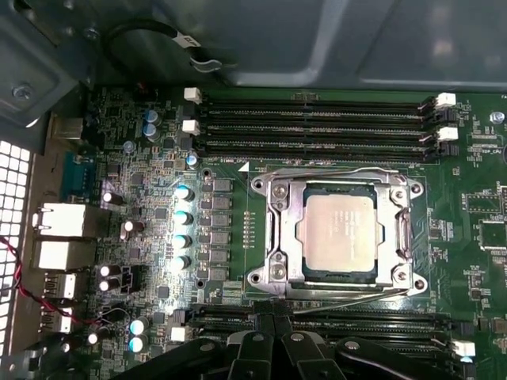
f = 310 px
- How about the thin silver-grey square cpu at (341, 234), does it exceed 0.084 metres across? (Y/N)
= N.
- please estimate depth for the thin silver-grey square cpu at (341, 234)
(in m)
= 0.177
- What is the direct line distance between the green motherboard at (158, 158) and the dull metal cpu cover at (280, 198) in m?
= 0.079
